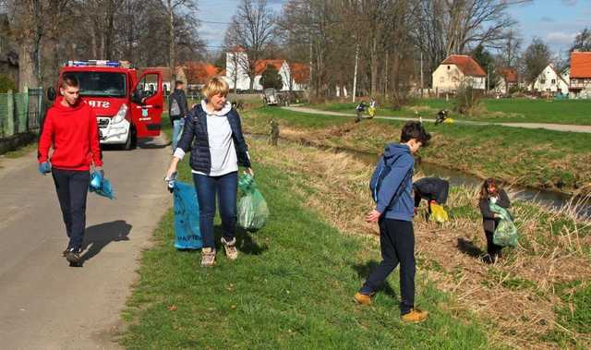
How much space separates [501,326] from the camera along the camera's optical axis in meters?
7.36

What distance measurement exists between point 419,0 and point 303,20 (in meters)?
12.6

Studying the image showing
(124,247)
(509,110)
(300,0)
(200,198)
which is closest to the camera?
(200,198)

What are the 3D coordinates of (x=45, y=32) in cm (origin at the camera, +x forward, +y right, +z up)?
(2447, -901, 513)

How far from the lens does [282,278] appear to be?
257 inches

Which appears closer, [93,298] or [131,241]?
[93,298]

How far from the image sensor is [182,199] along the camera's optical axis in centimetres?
717

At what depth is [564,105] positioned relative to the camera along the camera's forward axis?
183 feet

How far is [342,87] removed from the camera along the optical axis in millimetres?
69188

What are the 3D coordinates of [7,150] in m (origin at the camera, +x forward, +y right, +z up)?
(17.53, -7.43, 0.62)

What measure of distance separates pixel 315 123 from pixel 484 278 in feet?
102

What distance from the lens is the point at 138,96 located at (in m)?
19.6

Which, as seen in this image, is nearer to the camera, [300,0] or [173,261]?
[173,261]

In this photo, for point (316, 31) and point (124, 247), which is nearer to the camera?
point (124, 247)

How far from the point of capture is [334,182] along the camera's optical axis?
17.0 m

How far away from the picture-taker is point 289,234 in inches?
343

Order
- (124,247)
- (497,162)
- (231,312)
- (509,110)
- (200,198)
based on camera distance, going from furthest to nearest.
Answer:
(509,110), (497,162), (124,247), (200,198), (231,312)

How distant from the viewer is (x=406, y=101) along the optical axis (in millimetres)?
46625

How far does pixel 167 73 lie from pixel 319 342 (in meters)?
69.0

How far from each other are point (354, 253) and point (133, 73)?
13.2m

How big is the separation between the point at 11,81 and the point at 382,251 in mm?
25328

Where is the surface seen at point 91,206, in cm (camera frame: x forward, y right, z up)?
(1023, -307, -47)

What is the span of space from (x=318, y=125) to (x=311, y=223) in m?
29.3
